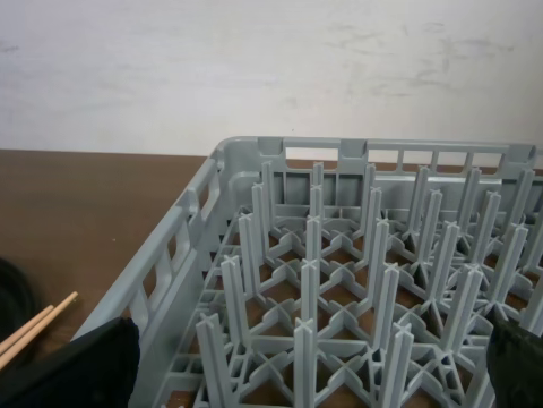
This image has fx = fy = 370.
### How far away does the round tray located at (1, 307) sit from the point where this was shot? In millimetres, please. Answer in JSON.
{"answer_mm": 319}

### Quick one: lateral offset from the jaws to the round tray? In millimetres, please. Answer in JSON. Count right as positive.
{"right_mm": -273}

